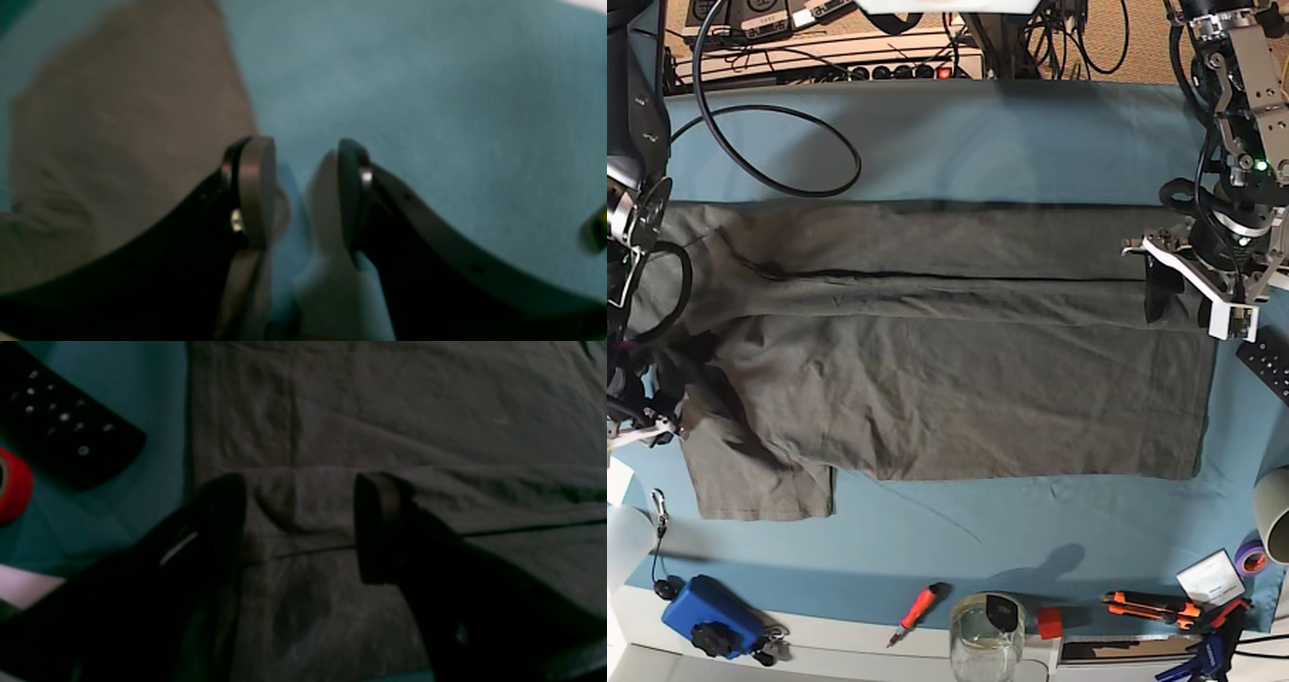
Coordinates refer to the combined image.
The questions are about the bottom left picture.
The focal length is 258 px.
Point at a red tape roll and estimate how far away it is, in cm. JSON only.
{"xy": [12, 484], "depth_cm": 14.2}
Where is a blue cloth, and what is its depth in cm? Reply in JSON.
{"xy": [151, 384], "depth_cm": 17.4}
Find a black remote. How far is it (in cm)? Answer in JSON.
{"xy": [65, 420], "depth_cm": 14.8}
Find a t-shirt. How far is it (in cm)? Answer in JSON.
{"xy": [403, 426], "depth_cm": 18.6}
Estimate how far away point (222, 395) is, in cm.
17.8
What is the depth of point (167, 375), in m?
0.176
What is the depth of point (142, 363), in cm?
17.6
